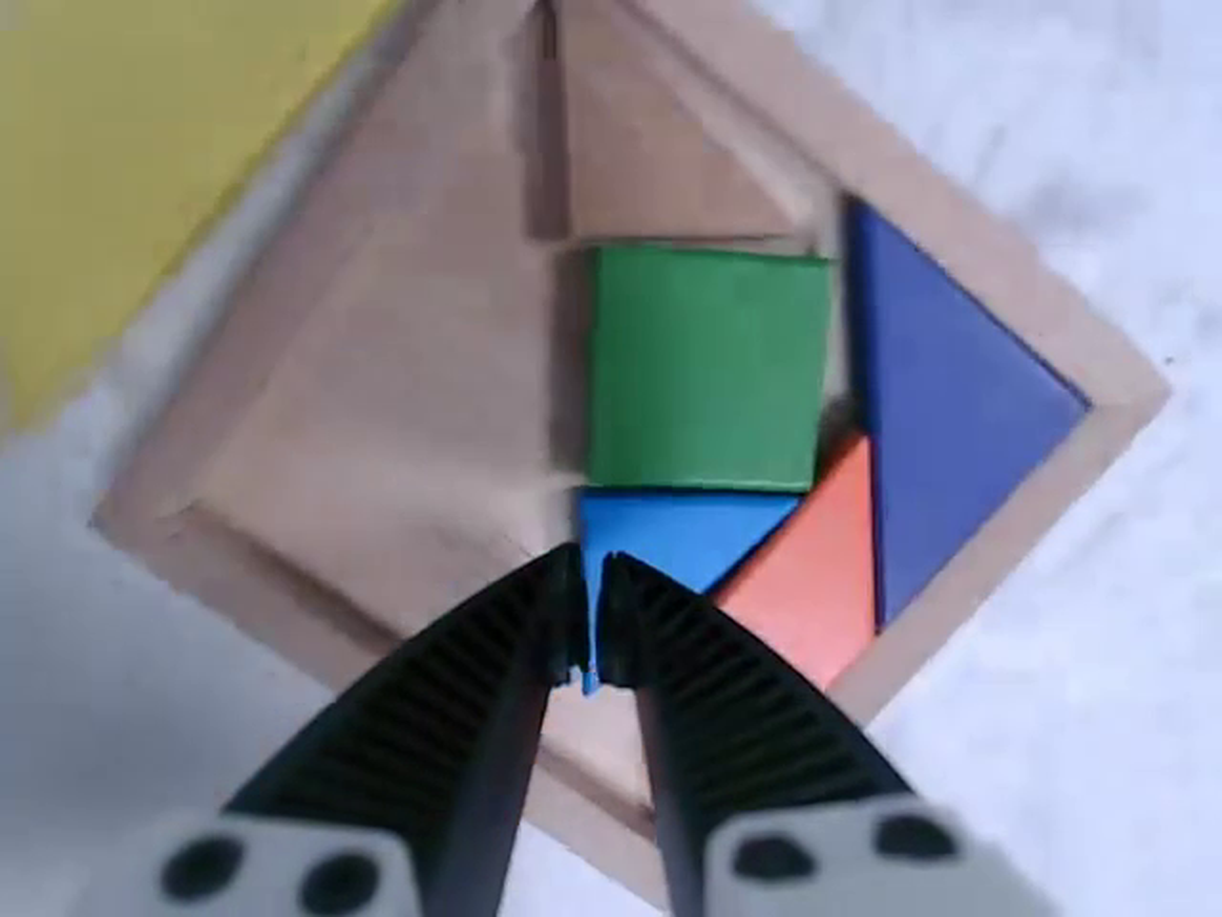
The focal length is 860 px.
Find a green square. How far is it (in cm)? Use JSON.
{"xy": [707, 362], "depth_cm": 12.8}
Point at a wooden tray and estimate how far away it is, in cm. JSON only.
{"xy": [382, 461], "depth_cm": 13.9}
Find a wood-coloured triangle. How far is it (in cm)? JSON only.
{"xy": [648, 155], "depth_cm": 12.8}
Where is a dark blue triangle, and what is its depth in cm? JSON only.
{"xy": [946, 402], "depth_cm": 13.1}
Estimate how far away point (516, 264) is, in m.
0.132
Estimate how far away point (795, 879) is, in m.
0.072
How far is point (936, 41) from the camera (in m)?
0.127
